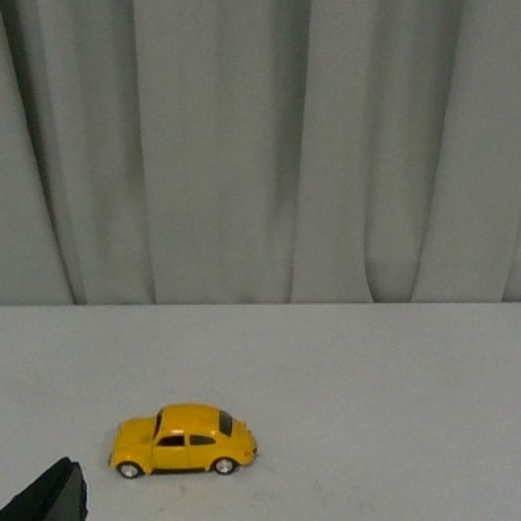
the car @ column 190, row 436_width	5 cm.
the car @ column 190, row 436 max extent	10 cm.
